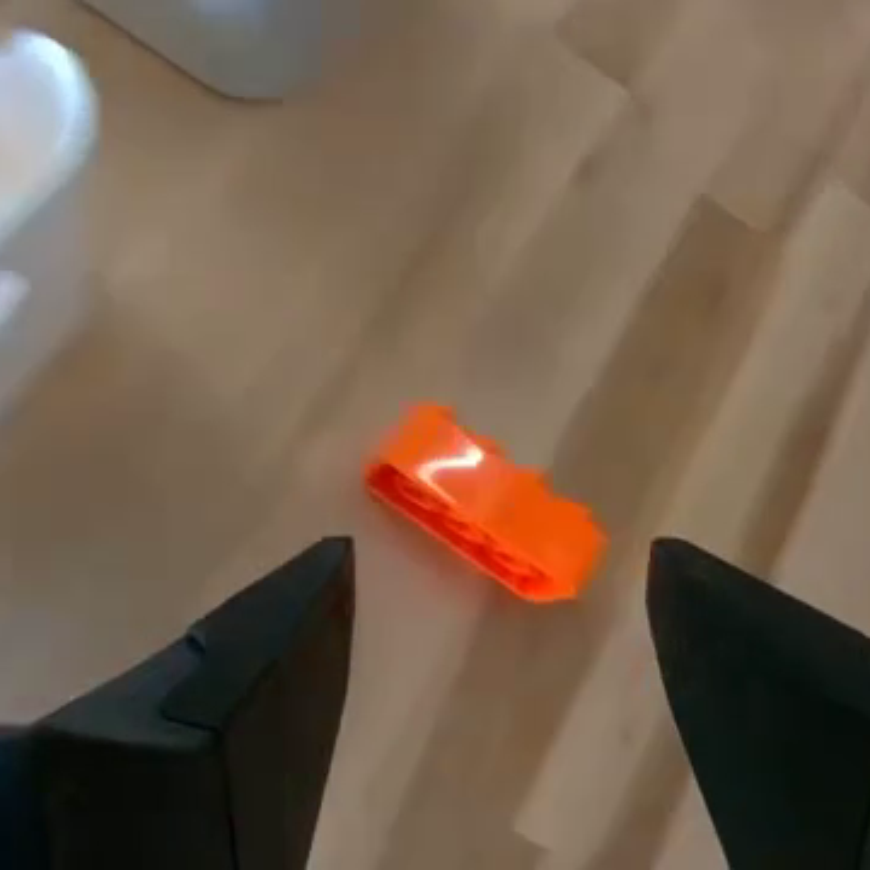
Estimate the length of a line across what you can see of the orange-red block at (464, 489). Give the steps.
Physical size ≈ 6.6 cm
Edges: (388, 436), (592, 579)
Size in the image = √((592 - 388)² + (579 - 436)²) = 249 px
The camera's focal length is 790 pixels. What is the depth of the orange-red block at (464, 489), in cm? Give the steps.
Distance = focal length · physical size / size in the image = 790 · 6.6 / 249 = 20.9 cm
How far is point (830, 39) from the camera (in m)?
0.342
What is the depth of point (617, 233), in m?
0.281
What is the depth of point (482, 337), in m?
0.255
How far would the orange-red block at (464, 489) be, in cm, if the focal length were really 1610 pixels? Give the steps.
Distance = focal length · physical size / size in the image = 1610 · 6.6 / 249 = 42.7 cm
